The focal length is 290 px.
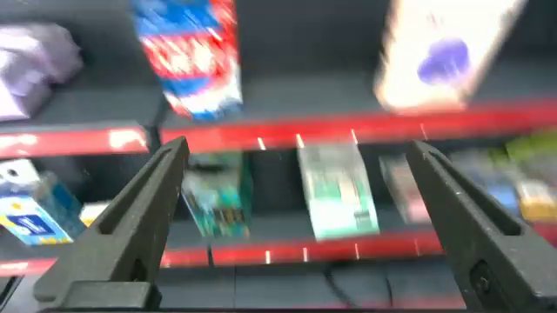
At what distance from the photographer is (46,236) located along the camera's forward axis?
0.97m

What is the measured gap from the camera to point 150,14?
43.7cm

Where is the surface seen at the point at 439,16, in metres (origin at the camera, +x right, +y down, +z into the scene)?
(0.218, -0.195, 0.382)

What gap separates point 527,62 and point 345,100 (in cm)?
38.7

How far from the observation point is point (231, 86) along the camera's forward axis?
50.6 centimetres

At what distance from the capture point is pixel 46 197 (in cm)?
88.6

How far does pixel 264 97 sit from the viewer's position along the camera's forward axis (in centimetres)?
55.7

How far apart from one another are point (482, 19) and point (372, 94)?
19.0 cm

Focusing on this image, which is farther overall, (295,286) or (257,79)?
(295,286)

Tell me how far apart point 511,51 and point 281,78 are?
0.49 meters

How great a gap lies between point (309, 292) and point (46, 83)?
1001 mm

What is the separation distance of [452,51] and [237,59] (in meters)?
0.33

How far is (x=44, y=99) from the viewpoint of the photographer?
0.61 meters

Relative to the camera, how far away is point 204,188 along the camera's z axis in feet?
2.33

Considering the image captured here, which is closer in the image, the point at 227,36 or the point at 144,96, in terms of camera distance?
the point at 227,36

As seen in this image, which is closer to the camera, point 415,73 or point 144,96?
point 415,73

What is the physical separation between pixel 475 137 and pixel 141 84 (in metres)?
0.97

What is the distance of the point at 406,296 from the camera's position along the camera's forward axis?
3.392 feet

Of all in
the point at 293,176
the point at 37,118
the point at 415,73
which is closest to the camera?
the point at 415,73

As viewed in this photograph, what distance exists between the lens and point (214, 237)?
852 millimetres

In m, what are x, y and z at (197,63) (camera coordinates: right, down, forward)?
(-0.131, -0.161, 0.472)

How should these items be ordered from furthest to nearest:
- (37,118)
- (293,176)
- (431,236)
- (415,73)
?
(293,176)
(431,236)
(37,118)
(415,73)

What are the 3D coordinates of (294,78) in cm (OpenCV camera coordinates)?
(3.8, -17.4, 60.3)
